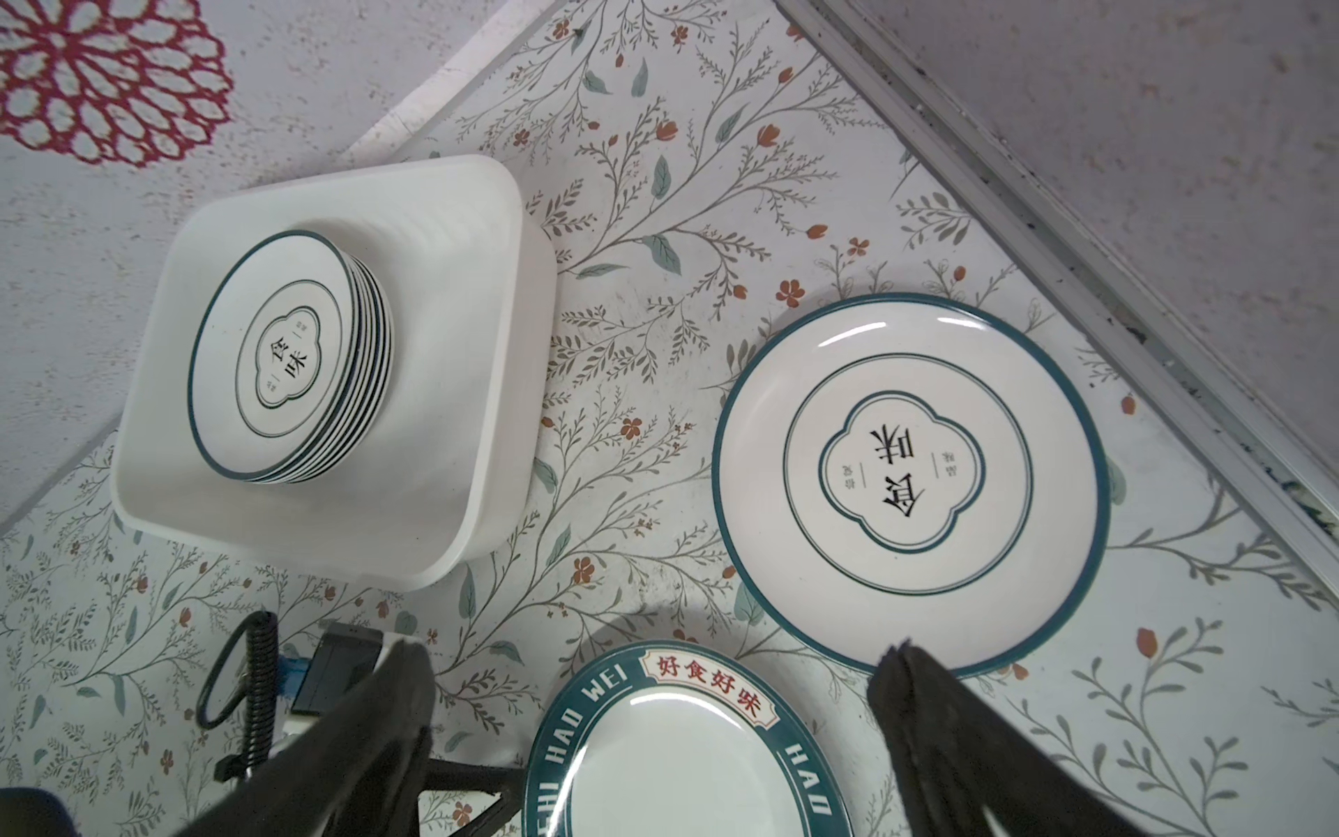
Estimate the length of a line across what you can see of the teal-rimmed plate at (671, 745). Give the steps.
Physical size ≈ 15.6 cm
Opposite edges: (535, 738), (812, 738)
Apparent size = 812 − 535 = 277 px
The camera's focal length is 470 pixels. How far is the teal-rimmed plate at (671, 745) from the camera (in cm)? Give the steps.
Distance = focal length × physical size / apparent size = 470 × 15.6 / 277 = 26.5 cm
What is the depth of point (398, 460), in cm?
36.1
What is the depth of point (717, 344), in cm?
29.7
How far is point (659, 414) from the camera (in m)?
0.302
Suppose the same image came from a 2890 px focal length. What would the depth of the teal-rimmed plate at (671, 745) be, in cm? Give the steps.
Distance = focal length × physical size / apparent size = 2890 × 15.6 / 277 = 162.8 cm
